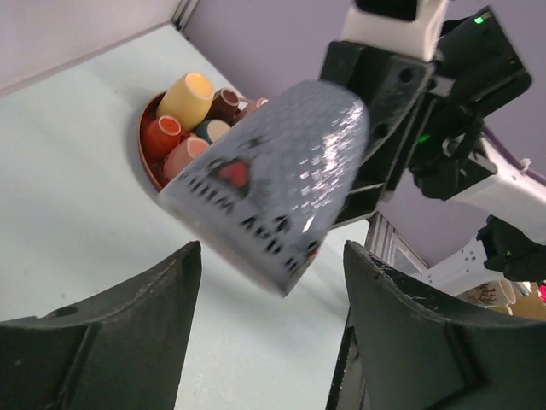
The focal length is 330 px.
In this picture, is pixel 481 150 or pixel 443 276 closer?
pixel 481 150

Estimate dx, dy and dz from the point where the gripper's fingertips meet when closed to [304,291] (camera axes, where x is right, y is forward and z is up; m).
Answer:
(0.060, 0.519, -0.151)

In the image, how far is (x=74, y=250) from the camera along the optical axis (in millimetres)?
441

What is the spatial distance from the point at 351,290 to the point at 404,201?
85.4 cm

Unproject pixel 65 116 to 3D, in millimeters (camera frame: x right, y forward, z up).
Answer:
(-324, 507, 140)

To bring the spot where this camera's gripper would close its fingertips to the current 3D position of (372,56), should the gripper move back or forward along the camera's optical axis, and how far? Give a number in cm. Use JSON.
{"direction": "forward", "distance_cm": 4.8}

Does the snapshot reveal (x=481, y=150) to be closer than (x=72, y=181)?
Yes

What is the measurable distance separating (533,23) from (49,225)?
0.84m

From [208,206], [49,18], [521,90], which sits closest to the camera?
[208,206]

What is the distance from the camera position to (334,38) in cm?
71.6

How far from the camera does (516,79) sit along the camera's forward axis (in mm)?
240

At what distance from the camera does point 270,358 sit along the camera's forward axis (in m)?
0.56

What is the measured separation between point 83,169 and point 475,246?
60.6 centimetres

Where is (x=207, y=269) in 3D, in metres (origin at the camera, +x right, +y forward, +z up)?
(-0.113, 0.550, -0.102)

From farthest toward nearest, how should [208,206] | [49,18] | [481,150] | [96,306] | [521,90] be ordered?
1. [49,18]
2. [481,150]
3. [521,90]
4. [208,206]
5. [96,306]

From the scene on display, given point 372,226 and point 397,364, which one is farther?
point 372,226

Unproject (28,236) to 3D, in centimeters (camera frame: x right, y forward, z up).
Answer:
(-31.1, 41.5, -3.6)

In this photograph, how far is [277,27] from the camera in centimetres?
74.1

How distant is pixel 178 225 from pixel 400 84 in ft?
1.46

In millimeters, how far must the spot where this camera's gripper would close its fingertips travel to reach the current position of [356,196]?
101

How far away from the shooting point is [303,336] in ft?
2.03

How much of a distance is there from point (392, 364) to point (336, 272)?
2.238 feet

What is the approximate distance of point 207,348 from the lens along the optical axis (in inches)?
19.64

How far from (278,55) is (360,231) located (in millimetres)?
482

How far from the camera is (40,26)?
442 mm

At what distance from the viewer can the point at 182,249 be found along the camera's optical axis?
128 millimetres

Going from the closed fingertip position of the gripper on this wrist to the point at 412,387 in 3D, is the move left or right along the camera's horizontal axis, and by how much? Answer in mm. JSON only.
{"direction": "right", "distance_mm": 33}
